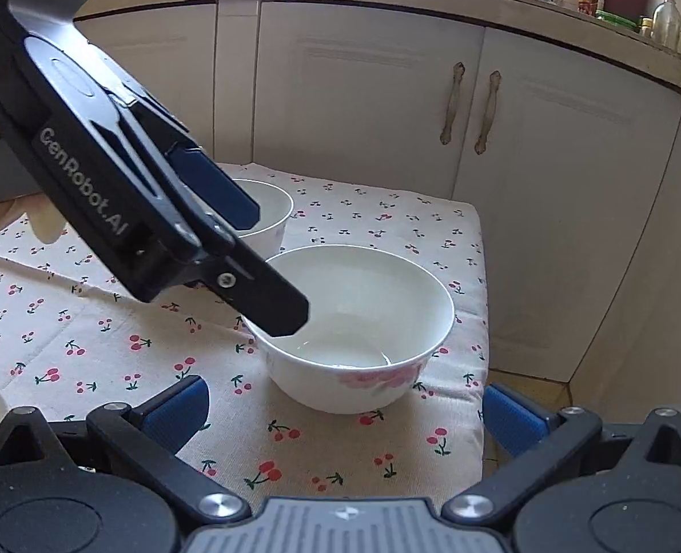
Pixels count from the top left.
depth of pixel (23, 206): 0.130 m.
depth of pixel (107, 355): 0.237 m.
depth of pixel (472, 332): 0.285 m.
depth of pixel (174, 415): 0.104 m.
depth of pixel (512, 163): 0.657 m.
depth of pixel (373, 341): 0.265 m.
